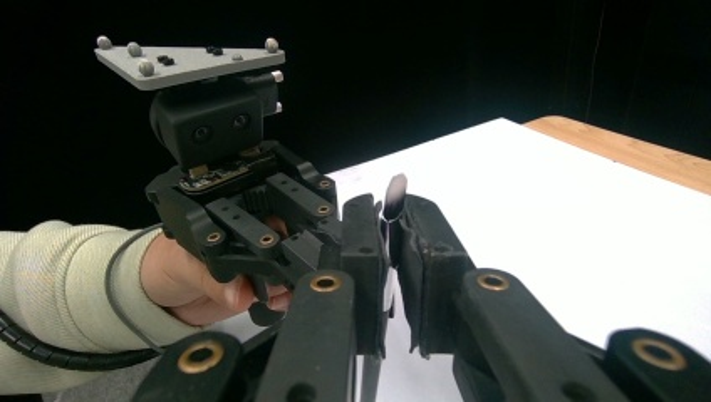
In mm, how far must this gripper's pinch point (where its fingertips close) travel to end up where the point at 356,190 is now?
361

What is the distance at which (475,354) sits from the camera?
2.70 inches

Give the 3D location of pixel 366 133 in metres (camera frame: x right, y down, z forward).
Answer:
(0.035, -0.206, 1.116)

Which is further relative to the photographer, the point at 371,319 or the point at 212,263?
the point at 212,263

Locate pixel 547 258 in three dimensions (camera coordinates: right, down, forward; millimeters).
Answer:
(166, 50, 312)

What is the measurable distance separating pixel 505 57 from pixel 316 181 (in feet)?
4.177

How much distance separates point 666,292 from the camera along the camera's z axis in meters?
0.262

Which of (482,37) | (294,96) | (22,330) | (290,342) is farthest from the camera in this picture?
(482,37)

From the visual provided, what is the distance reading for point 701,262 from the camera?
0.279 m

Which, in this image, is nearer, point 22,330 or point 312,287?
point 312,287

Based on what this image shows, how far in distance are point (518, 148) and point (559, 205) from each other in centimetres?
14.2

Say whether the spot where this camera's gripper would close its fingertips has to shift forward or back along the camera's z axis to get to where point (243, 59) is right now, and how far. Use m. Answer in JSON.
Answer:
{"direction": "forward", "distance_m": 0.053}

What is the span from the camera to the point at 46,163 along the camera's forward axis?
0.764m

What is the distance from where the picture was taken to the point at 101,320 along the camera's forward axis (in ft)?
0.796

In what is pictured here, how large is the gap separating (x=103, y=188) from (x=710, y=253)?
3.350ft

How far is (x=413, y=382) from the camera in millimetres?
241

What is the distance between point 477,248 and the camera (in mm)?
340

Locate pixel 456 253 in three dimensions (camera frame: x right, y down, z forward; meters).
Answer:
(0.021, 0.011, 0.074)

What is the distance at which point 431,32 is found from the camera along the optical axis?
1074mm

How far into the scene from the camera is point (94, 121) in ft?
2.537

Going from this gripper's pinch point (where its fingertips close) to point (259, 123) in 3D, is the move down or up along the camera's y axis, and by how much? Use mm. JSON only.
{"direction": "up", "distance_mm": 48}

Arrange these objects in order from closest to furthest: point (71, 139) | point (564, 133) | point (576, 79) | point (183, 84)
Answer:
point (183, 84), point (564, 133), point (71, 139), point (576, 79)

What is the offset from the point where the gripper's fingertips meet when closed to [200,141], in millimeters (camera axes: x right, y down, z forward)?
(-84, -35, 65)

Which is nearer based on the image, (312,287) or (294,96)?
(312,287)

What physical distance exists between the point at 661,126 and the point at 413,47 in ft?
3.350

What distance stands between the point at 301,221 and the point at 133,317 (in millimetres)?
150

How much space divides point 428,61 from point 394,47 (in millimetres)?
128
